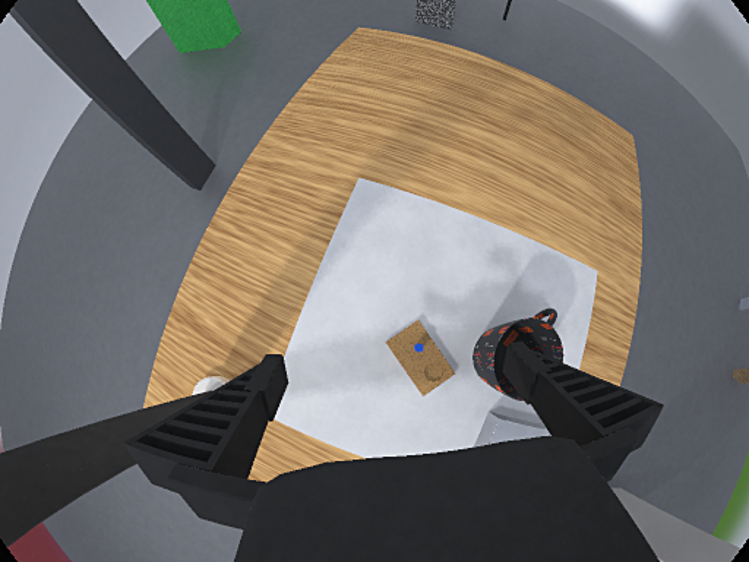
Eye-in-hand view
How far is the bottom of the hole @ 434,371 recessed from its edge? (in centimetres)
around 0.5 cm
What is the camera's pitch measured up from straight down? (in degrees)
around 12 degrees
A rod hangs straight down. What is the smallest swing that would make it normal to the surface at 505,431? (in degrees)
around 1 degree
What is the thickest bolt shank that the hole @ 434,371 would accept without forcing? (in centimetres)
around 2.6 cm
